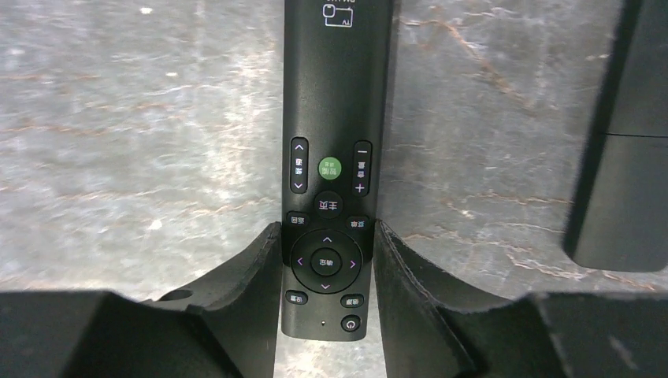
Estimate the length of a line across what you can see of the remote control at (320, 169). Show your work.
Actual size: about 3.7 cm
Edge pixels: (283, 169), (379, 170)
Apparent size = sqrt((379 - 283)^2 + (170 - 169)^2) = 96 px
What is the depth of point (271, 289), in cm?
7.8
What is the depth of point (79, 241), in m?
0.17
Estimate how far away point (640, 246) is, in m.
0.14
